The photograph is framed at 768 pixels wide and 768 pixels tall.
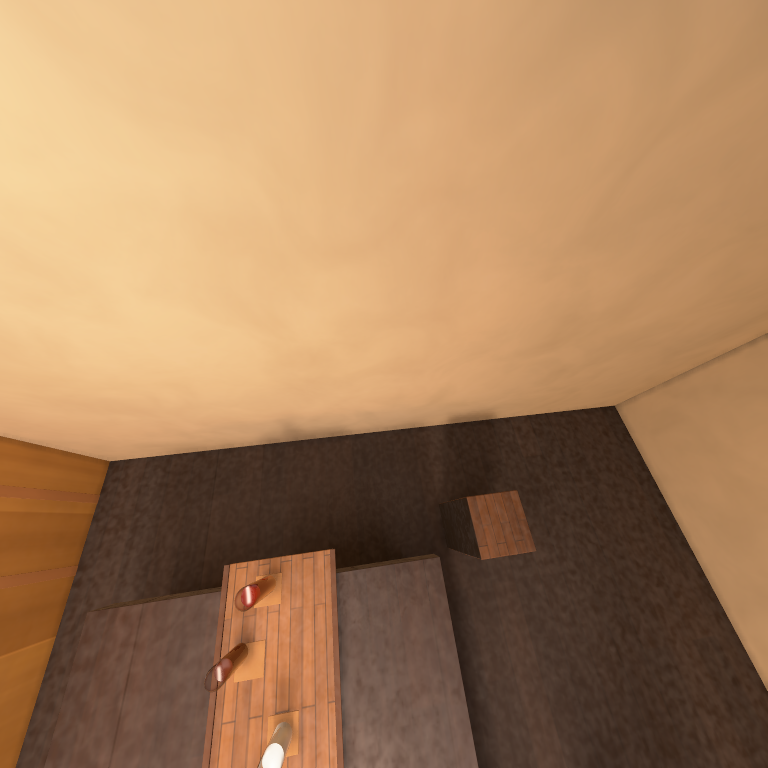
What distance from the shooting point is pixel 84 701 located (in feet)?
3.505

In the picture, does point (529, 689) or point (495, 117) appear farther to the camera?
point (529, 689)

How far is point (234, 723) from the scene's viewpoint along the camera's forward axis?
3.428ft

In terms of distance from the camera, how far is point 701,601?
193.3 cm

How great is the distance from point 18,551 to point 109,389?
4.223 feet

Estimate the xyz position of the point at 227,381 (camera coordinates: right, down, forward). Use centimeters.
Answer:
(-75.3, -1.2, 132.1)

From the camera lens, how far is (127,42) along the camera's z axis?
16.23 inches

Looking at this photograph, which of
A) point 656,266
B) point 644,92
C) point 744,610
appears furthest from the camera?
point 744,610

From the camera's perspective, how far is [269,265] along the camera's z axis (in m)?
0.783

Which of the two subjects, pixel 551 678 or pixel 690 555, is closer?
pixel 551 678

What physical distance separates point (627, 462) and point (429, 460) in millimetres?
1712

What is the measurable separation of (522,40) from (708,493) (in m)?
2.878

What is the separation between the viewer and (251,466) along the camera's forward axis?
221.0 cm

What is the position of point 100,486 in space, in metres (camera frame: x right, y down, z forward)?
(-2.151, 0.778, 2.083)

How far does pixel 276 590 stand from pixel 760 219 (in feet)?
7.300

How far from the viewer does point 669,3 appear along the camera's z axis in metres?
0.445

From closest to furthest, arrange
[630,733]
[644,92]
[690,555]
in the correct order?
[644,92] → [630,733] → [690,555]

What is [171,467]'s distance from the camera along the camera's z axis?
7.155 feet

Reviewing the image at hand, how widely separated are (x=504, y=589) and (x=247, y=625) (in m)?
1.656

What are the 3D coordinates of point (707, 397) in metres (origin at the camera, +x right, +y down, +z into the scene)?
(2.236, 0.093, 1.898)

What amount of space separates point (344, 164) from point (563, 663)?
282.2cm

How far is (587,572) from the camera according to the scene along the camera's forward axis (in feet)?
6.504

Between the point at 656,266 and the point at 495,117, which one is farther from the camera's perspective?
the point at 656,266
